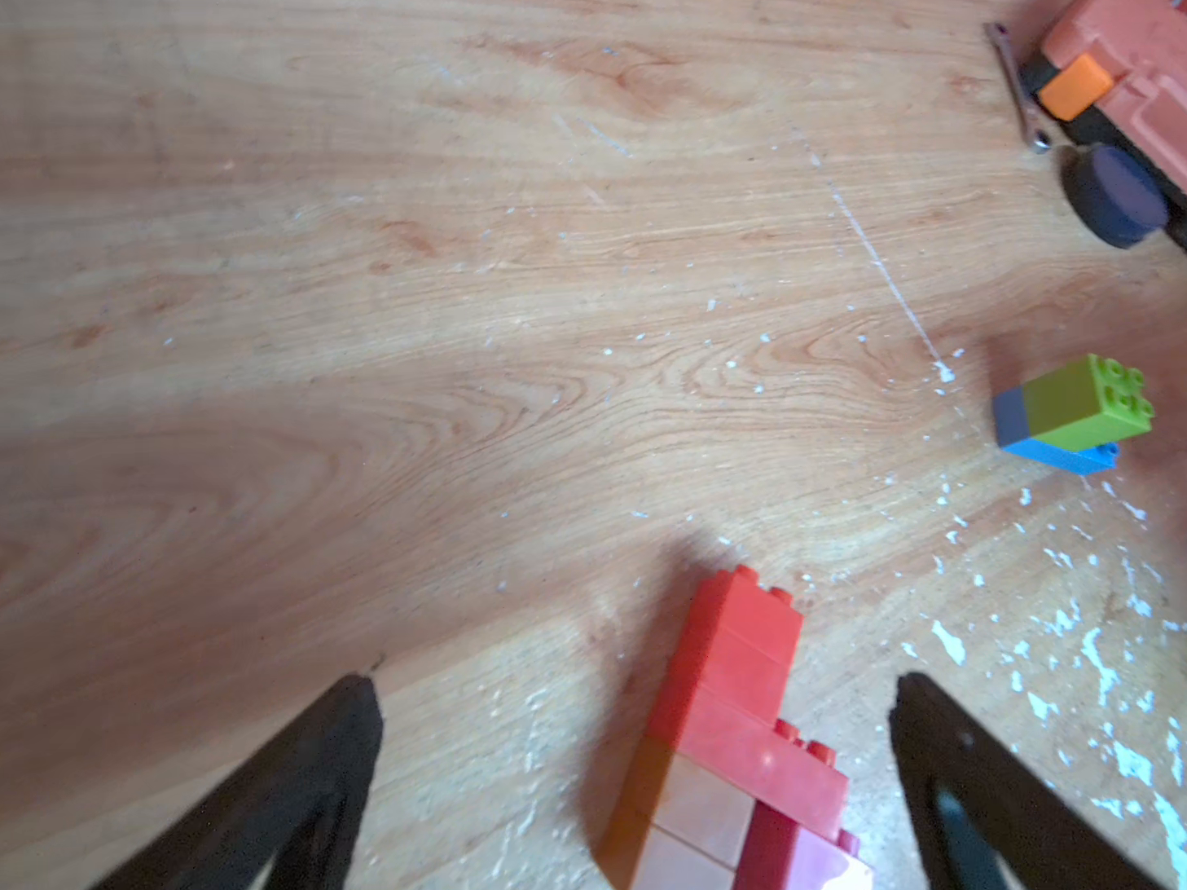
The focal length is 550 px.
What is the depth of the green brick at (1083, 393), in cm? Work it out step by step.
Actual size ≈ 4.1 cm
Edges: (1074, 362), (1099, 444)
Apparent size = √((1099 - 1074)² + (444 - 362)²) = 86 px
Distance from the camera = focal length × actual size / apparent size = 550 × 4.1 / 86 = 26.2 cm
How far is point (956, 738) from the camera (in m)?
0.077
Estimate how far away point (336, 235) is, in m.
0.231
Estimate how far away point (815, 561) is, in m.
0.248
